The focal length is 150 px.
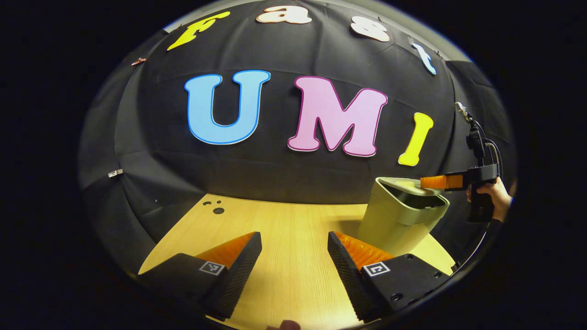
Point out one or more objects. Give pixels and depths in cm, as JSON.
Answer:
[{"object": "bin", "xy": [399, 219], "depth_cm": 23.5}]

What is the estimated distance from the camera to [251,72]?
15.03 inches

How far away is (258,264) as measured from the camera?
334 millimetres

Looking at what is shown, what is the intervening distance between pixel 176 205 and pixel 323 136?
33.50 inches

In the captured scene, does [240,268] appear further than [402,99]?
No

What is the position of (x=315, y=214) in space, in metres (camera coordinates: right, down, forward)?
(0.089, 0.236, 0.616)

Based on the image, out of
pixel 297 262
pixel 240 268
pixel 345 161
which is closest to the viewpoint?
pixel 240 268

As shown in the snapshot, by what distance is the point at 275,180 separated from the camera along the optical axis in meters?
0.588

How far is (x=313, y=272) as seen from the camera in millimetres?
319

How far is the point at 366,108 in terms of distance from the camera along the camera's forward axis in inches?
18.03

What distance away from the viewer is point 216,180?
0.583 metres

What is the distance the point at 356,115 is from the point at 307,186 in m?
0.372

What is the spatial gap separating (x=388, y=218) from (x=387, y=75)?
592 millimetres

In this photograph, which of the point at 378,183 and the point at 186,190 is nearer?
the point at 378,183

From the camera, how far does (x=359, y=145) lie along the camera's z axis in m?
0.521

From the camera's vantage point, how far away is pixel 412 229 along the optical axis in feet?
0.744

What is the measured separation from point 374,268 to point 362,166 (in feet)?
1.844

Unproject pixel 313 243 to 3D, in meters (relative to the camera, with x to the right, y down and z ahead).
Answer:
(0.064, 0.298, 0.447)
